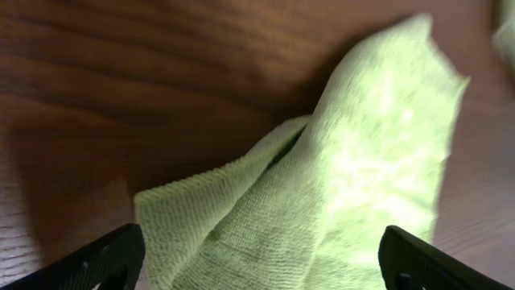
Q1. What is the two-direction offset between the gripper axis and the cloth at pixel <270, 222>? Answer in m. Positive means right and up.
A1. (0.007, -0.031)

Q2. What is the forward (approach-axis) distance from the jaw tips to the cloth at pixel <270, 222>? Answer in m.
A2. 0.042

